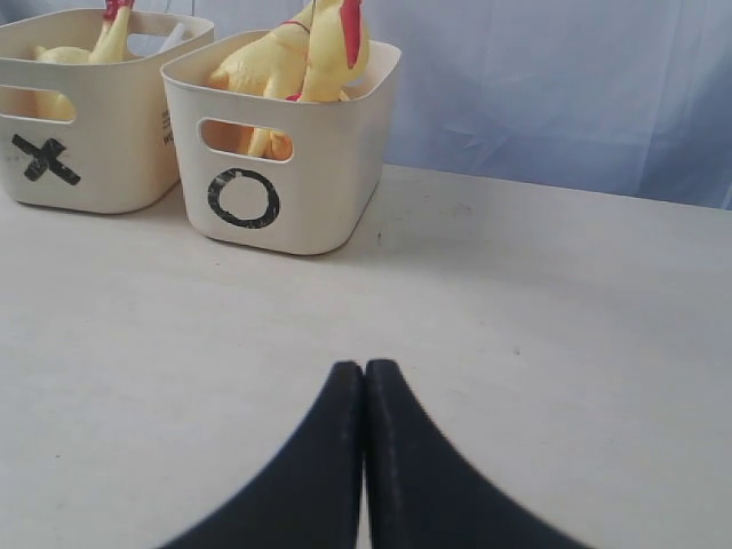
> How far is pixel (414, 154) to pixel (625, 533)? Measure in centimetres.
61.2 centimetres
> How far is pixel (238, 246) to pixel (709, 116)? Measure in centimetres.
61.0 centimetres
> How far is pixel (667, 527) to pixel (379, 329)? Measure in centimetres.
21.5 centimetres
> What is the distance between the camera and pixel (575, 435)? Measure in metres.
0.354 metres
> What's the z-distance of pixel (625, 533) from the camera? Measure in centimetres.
29.9 centimetres
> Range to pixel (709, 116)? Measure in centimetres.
71.8 centimetres
